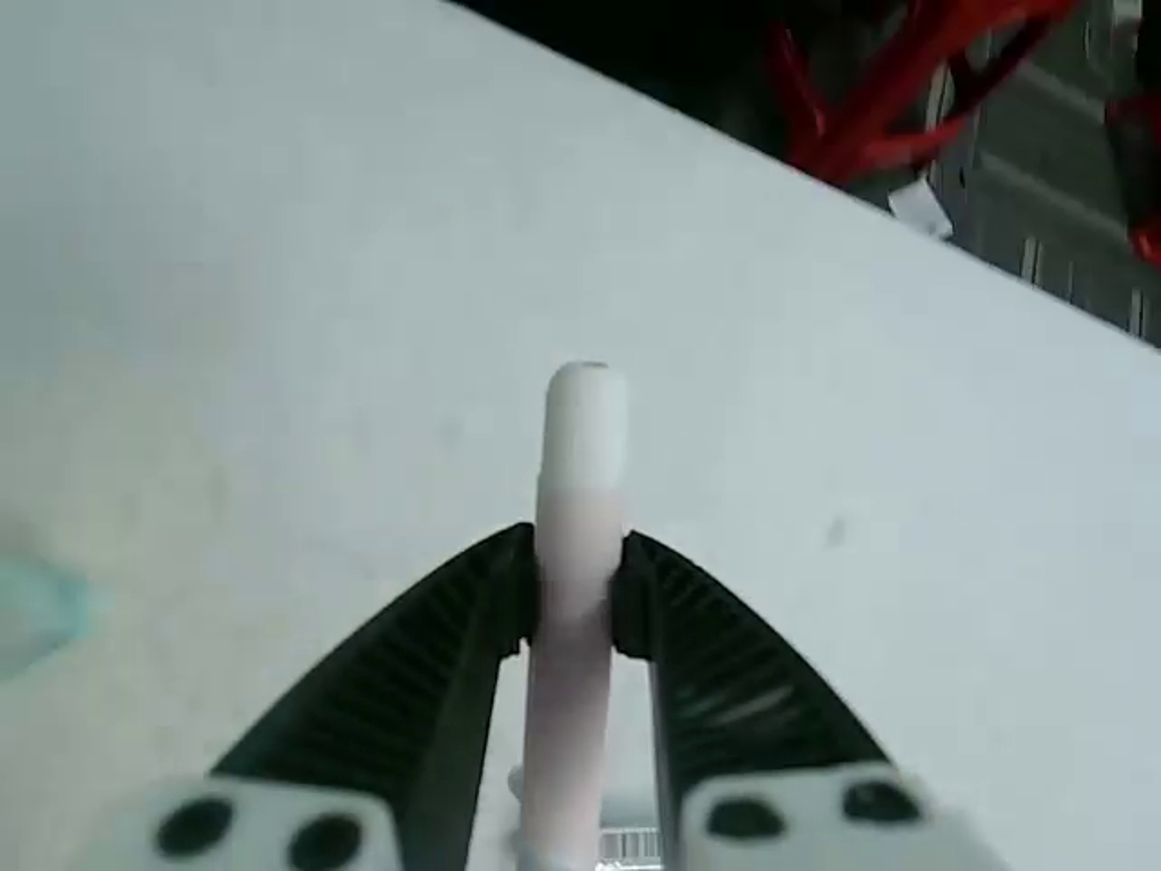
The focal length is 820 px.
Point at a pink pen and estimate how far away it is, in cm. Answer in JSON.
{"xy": [586, 416], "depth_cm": 13.4}
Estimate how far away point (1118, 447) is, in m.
0.436
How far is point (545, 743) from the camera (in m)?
0.144
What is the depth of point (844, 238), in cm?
40.1
